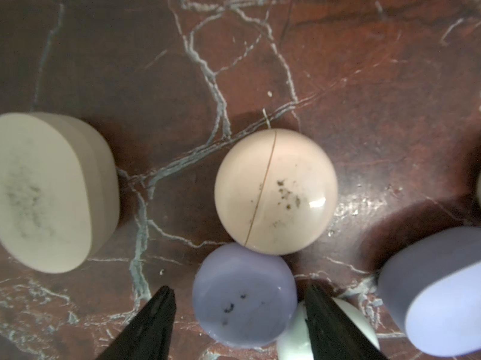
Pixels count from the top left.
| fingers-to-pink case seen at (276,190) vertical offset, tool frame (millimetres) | 51 up |
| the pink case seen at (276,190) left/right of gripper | right |
